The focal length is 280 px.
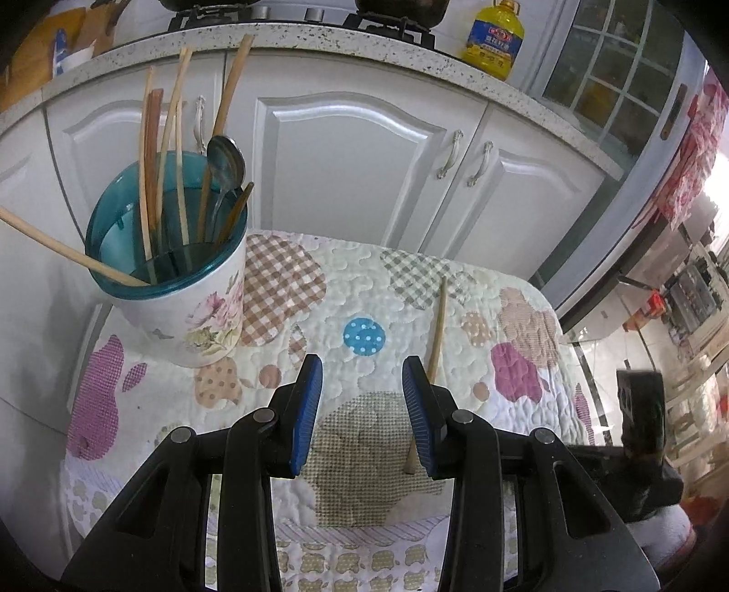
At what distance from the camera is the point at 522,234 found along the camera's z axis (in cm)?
64.5

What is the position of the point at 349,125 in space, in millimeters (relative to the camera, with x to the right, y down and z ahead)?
(-19, -284, 402)

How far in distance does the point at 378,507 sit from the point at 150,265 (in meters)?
0.254

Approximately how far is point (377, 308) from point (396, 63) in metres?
0.352

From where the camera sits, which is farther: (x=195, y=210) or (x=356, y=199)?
(x=356, y=199)

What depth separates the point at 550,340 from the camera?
32.5 cm

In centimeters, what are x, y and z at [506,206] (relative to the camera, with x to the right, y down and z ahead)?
(33.9, -21.1, 56.7)

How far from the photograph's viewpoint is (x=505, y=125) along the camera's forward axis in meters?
0.400

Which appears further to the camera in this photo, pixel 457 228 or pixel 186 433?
pixel 457 228

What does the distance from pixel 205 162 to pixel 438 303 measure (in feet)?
0.909

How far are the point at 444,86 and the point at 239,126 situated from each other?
342mm

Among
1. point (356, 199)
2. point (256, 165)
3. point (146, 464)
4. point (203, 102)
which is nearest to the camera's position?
point (146, 464)

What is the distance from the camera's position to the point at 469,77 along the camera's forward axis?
31.4 centimetres

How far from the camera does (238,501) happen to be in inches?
1.84

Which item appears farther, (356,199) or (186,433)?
(356,199)

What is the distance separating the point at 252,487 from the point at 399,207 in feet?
1.845

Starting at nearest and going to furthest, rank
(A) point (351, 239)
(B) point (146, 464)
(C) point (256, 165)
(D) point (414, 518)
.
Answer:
(B) point (146, 464) → (D) point (414, 518) → (C) point (256, 165) → (A) point (351, 239)

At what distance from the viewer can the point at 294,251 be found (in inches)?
12.36

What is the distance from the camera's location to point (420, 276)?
0.338 meters

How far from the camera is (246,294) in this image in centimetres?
26.7

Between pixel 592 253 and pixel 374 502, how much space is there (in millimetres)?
827

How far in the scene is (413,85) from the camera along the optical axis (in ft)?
1.140

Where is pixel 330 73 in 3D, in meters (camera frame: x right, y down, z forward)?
(-0.045, -0.338, 0.321)
